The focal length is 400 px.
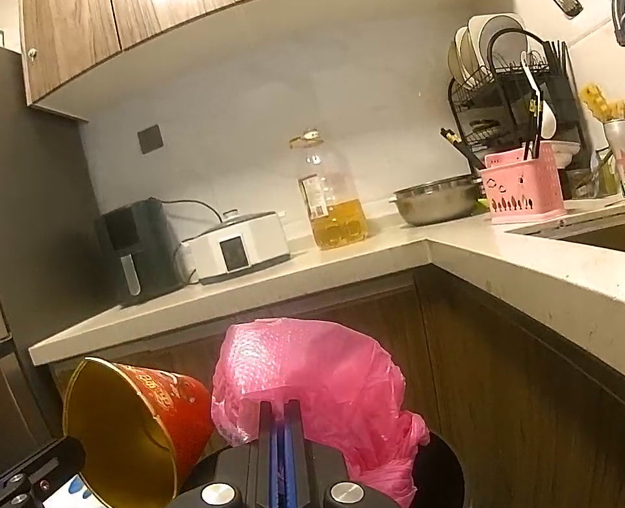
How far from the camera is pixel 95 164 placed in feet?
4.422

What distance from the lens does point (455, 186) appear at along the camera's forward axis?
1059mm

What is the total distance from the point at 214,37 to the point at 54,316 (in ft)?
3.137

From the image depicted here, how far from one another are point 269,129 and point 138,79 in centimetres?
48.8

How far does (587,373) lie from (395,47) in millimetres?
1289

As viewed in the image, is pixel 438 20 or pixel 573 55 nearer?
pixel 573 55

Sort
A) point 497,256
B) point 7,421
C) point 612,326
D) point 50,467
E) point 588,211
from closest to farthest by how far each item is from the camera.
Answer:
1. point 50,467
2. point 612,326
3. point 497,256
4. point 588,211
5. point 7,421

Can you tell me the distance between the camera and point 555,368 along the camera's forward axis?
1.106 ft

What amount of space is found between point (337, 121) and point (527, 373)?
1.070m

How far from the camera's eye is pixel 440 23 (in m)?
1.241

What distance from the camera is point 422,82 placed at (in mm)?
1274

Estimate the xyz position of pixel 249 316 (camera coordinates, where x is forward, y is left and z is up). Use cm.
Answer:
(80.3, 12.8, -12.6)

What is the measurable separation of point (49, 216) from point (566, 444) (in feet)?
4.386

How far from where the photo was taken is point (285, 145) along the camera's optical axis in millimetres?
1313

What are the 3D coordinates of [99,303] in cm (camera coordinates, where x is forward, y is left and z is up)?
(119.3, 70.5, -14.5)

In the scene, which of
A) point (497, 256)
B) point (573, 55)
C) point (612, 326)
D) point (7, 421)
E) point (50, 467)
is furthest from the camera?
point (573, 55)

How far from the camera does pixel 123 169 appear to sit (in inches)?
53.01

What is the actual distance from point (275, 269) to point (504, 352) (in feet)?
1.945

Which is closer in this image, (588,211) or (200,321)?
(588,211)

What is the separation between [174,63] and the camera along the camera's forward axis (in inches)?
46.75

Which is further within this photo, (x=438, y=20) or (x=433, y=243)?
(x=438, y=20)

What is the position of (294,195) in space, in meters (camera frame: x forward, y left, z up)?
(1.320, 0.057, 0.193)

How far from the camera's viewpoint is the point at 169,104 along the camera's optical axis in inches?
51.98
